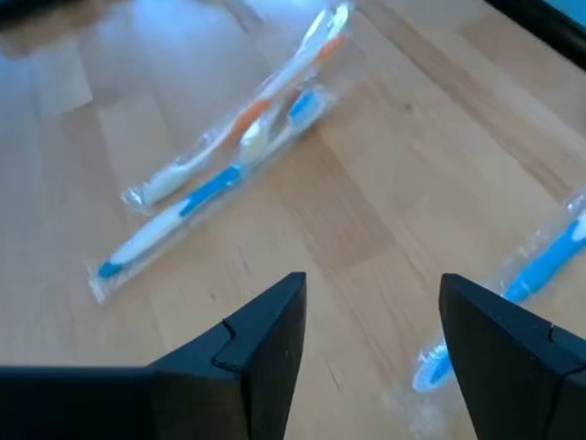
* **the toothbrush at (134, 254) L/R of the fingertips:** left
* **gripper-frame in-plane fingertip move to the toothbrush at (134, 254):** left 134 mm, down 48 mm
